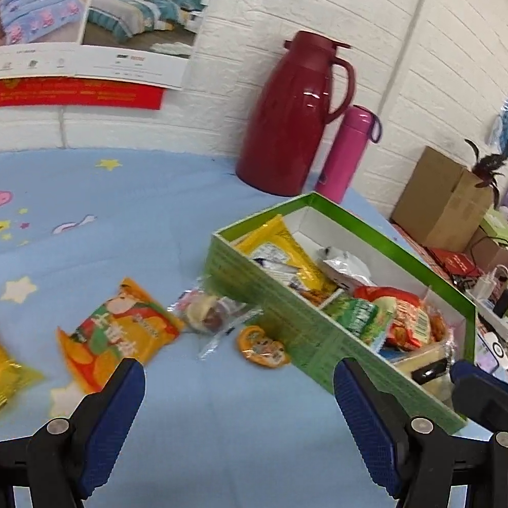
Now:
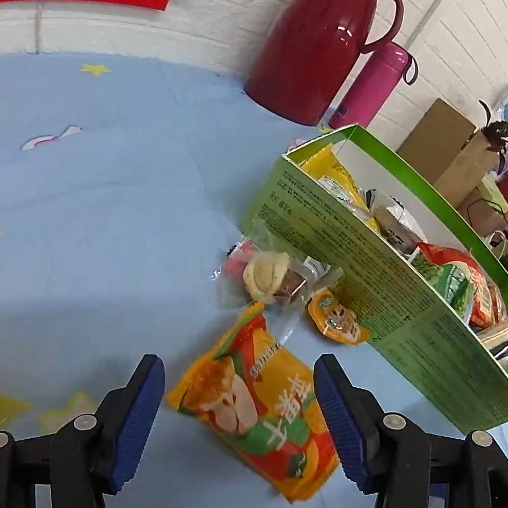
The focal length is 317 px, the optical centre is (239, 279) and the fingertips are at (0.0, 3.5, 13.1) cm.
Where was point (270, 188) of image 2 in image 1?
[211, 256]
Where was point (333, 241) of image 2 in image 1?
[254, 290]
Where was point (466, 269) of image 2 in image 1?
[392, 302]
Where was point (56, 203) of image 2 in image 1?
[75, 270]
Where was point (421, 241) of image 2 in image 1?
[363, 284]
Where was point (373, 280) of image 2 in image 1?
[287, 317]
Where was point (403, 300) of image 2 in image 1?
[311, 331]
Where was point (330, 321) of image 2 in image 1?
[254, 349]
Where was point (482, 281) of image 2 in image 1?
[417, 311]
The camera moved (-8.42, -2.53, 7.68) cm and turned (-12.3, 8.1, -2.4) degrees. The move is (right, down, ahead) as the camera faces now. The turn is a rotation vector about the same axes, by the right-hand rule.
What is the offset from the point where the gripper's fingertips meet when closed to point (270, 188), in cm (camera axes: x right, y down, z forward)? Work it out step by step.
Match in image 1: (211, 256)
Lens distortion: small
Corrected for the turn = (211, 256) rotated by (12.3, -8.1, 2.4) degrees = (165, 182)
Shift in x = 165 - 270 = -105 px
Pixels from centre = 165 - 239 = -74 px
Depth = (focal length * move right - pixels from centre * move ahead) / shift = (317 * (-8.42) - (-74) * 7.68) / (-105) = (-2669.14 - (-568.32)) / (-105) = -2100.82 / (-105) = 20.0 cm
Right of the camera: about 2.1 cm
Down from the camera: about -5.9 cm
From the fingertips = (right, down, depth) - fingertips = (2.1, -5.9, 20.0) - (0.0, 3.5, 13.1) = (2.1, -9.4, 6.9) cm
Between the fingers? no
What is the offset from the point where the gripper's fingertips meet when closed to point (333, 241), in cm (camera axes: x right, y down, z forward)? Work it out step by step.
Match in image 1: (254, 290)
Lens distortion: small
Corrected for the turn = (254, 290) rotated by (12.3, -8.1, 2.4) degrees = (210, 221)
Shift in x = 210 - 333 = -123 px
Pixels from centre = 210 - 239 = -29 px
Depth = (focal length * move right - pixels from centre * move ahead) / shift = (317 * (-8.42) - (-29) * 7.68) / (-123) = (-2669.14 - (-222.72)) / (-123) = -2446.42 / (-123) = 19.9 cm
Right of the camera: about 6.1 cm
Down from the camera: about -2.4 cm
From the fingertips = (right, down, depth) - fingertips = (6.1, -2.4, 19.9) - (0.0, 3.5, 13.1) = (6.1, -5.9, 6.8) cm
Between the fingers? no
